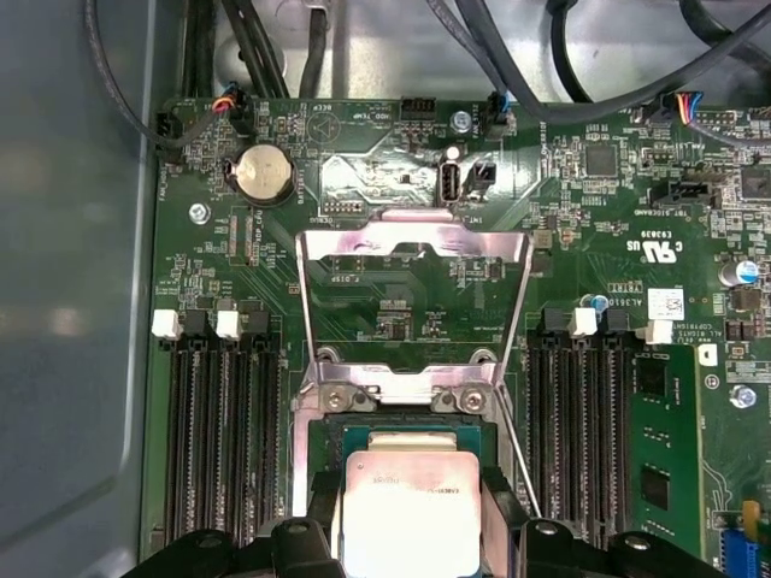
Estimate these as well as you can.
[request] Compared with the right side of the image, does the left side show less or more of the chip at (600,155)?
[reply] less
[request] Which side should I shove the green motherboard at (635,210) from, right or left, so it slides out of the frame across the more distant side edge?
[reply] right
[request] If x were measured rightward from the left edge, which of the chip at (600,155) and the image centre would have the higher x, the centre or the object?
[reply] the object
